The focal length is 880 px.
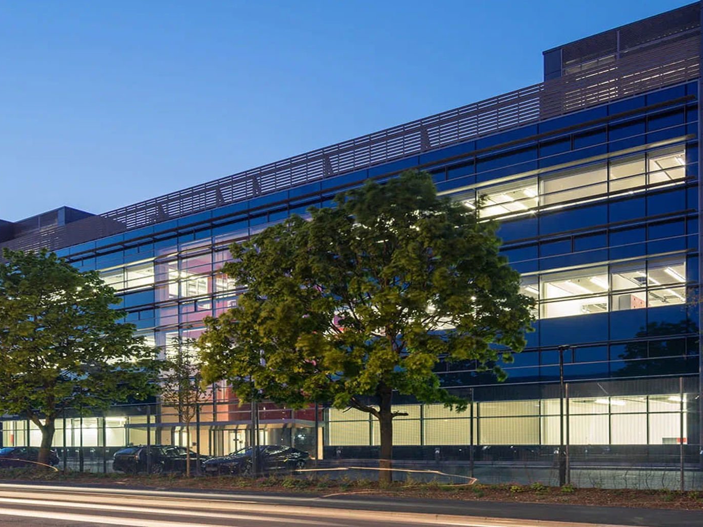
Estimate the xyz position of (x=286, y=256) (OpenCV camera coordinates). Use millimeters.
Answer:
(-1997, -219, 27196)

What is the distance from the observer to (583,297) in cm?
4016

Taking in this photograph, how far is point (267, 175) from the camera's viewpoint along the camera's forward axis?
53.5 metres

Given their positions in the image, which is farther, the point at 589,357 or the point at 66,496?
the point at 589,357

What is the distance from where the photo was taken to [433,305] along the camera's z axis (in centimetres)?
2621

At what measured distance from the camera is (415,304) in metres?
24.8

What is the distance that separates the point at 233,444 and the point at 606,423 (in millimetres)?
20374

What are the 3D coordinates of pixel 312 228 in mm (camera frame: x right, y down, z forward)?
(-1186, -1055, 26574)

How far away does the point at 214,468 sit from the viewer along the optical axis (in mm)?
35731

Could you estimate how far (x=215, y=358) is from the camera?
28.4m

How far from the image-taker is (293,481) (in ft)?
93.3

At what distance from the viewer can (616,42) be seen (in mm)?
44734

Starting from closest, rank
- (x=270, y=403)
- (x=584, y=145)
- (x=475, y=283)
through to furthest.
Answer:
(x=475, y=283) < (x=584, y=145) < (x=270, y=403)

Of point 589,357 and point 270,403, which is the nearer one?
point 589,357

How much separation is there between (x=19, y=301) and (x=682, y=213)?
2884 centimetres

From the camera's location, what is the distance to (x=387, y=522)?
712 inches

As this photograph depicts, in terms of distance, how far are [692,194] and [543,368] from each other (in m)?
10.1

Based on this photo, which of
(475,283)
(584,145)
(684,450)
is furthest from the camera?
(584,145)

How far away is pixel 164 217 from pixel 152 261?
10.1ft

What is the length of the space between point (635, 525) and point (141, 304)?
46756mm

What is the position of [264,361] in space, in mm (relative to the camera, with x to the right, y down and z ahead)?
(-3008, 3404, 30630)

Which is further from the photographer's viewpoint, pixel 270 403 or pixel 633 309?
pixel 270 403

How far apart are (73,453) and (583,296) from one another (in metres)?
30.8
